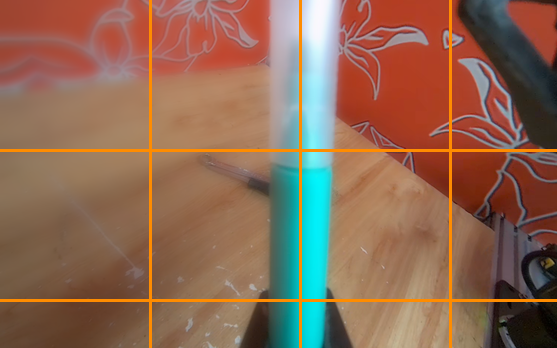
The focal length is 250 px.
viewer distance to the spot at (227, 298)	29 centimeters
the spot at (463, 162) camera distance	58 centimeters
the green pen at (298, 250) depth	6 centimeters
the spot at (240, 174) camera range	42 centimeters
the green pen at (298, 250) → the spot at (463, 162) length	68 centimeters
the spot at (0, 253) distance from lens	26 centimeters
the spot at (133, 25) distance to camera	49 centimeters
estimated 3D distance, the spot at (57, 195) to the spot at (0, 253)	7 centimeters
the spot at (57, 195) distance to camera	31 centimeters
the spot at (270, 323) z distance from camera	6 centimeters
